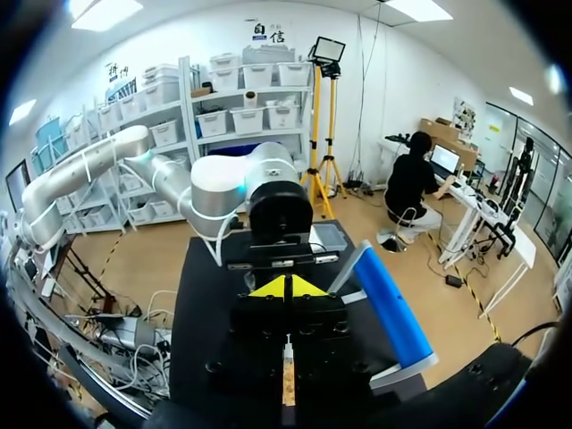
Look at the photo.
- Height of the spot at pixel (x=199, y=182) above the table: 414 mm
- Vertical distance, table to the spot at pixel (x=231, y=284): 0 mm
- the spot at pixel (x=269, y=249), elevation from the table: 391 mm
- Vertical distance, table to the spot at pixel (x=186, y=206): 347 mm
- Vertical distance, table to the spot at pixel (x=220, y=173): 417 mm
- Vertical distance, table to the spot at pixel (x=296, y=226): 416 mm
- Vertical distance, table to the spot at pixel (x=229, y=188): 393 mm
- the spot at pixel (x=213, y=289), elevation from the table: 0 mm
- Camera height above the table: 550 mm
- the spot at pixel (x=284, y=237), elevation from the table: 401 mm
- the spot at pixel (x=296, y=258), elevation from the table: 388 mm
